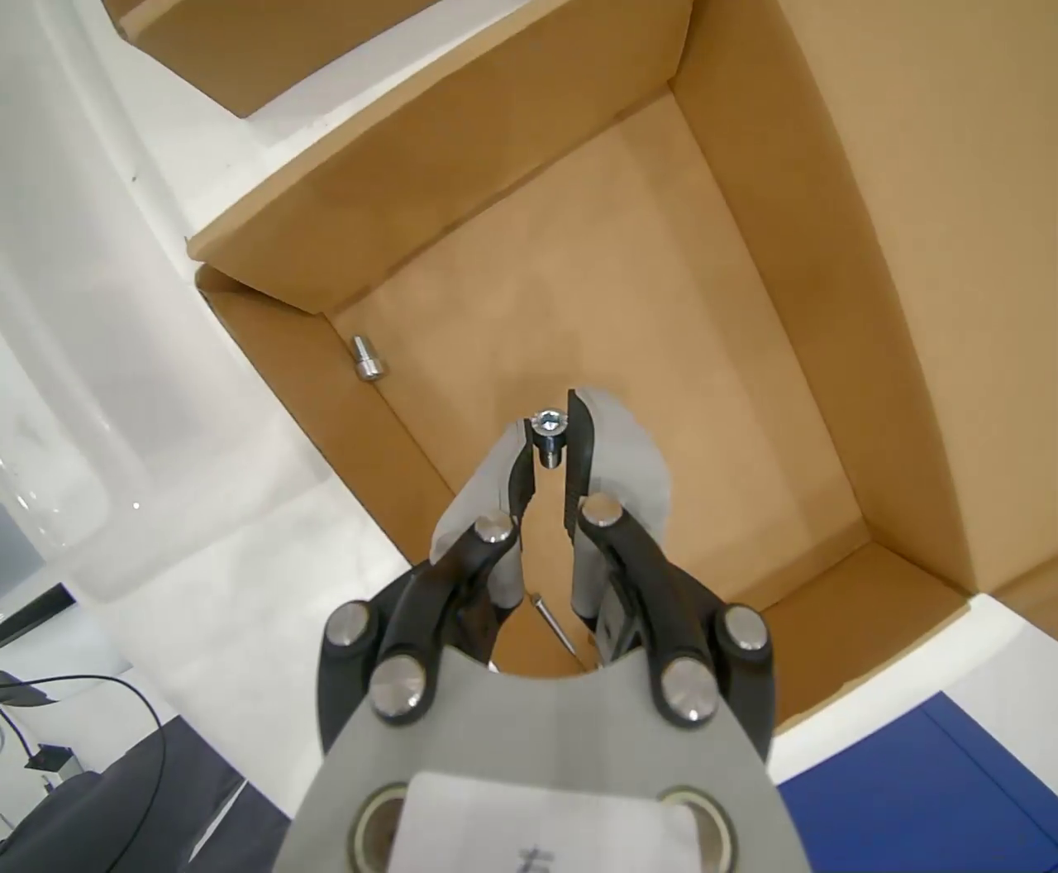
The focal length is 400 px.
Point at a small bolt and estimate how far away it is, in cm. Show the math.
Position in the image: (550, 450)
Endpoints: (547, 409), (547, 469)
Apparent size = 469 - 409 = 60 px
Physical size ≈ 1.9 cm
Depth = focal length × physical size / apparent size = 400 × 1.9 / 60 = 12.7 cm
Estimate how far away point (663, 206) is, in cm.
19.1
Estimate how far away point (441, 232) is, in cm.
18.6
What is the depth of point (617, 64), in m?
0.147
